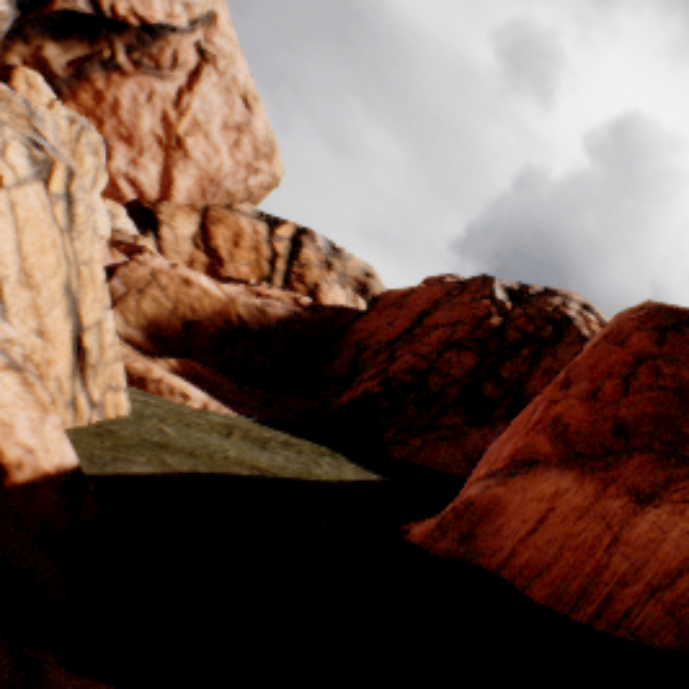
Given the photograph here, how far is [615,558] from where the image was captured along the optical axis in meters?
11.6

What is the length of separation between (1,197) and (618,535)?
1308 centimetres

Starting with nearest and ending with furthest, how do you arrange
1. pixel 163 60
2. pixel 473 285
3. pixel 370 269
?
1. pixel 473 285
2. pixel 163 60
3. pixel 370 269

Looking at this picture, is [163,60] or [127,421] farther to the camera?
[163,60]

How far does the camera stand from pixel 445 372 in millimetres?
32054

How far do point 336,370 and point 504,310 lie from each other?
298 inches

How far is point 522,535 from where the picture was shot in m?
12.9

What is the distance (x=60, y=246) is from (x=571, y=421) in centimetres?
1193

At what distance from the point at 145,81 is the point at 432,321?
3445 cm

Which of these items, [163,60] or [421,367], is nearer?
[421,367]

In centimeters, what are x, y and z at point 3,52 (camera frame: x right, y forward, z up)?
(-2105, 5438, 1871)

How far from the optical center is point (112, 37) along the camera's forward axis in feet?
188

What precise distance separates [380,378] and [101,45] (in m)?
37.2

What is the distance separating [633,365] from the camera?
538 inches

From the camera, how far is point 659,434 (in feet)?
42.7

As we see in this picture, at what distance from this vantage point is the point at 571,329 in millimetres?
33970

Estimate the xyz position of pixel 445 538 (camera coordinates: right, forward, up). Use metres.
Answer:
(1.74, 13.83, -3.08)

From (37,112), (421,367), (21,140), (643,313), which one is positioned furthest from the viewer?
(421,367)

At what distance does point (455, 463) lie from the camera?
28.9 m

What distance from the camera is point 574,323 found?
1345 inches

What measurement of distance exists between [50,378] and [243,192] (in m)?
49.7

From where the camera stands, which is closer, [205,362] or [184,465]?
[184,465]

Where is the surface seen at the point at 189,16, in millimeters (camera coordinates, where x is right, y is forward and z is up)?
(-10656, 58444, 23355)
